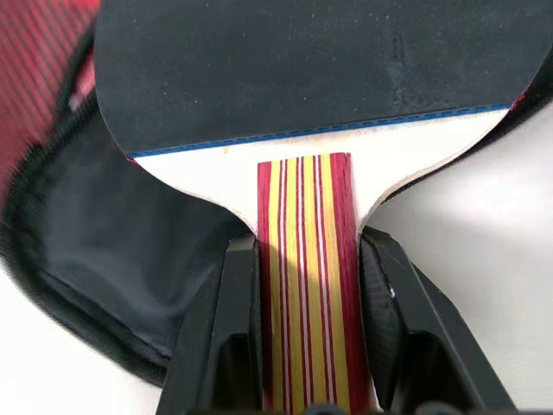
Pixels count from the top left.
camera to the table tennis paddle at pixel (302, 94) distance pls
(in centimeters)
about 10.1 centimetres

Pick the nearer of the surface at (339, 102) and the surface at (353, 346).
the surface at (353, 346)

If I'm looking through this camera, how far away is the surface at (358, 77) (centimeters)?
about 9.8 centimetres

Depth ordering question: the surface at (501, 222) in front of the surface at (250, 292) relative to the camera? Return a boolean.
false

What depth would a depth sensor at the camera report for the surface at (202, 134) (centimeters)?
about 10.5 centimetres

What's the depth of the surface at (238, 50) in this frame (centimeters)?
about 10.9 centimetres

